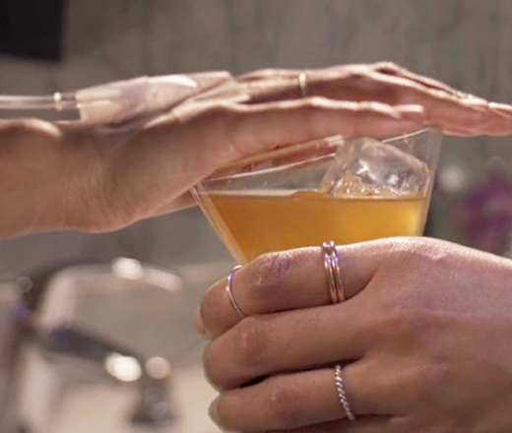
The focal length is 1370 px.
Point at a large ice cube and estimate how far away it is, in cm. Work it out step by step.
Position in the image: (374, 170)
Edge pixels: (329, 168), (428, 173)
Size in pixels = sqrt((428 - 329)^2 + (173 - 168)^2) = 99 px
Physical size ≈ 3.6 cm
Distance = focal length * physical size / size in pixels = 1370 * 3.6 / 99 = 49.8 cm
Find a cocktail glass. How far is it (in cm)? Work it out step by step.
Position in the image: (322, 193)
Edge pixels: (204, 213), (434, 171)
Size in pixels = sqrt((434 - 204)^2 + (213 - 171)^2) = 234 px
Physical size ≈ 8.4 cm
Distance = focal length * physical size / size in pixels = 1370 * 8.4 / 234 = 49.2 cm
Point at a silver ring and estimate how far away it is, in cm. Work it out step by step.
Position in the image: (333, 273)
Edge pixels: (328, 243), (338, 303)
Size in pixels = sqrt((338 - 328)^2 + (303 - 243)^2) = 61 px
Physical size ≈ 2.0 cm
Distance = focal length * physical size / size in pixels = 1370 * 2.0 / 61 = 44.9 cm
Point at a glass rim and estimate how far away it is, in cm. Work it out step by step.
Position in the image: (298, 154)
Edge pixels: (198, 184), (438, 127)
Size in pixels = sqrt((438 - 198)^2 + (184 - 127)^2) = 247 px
Physical size ≈ 9.2 cm
Distance = focal length * physical size / size in pixels = 1370 * 9.2 / 247 = 51.0 cm
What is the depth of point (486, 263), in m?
0.450
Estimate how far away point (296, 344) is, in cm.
44.2
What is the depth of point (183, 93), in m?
0.667
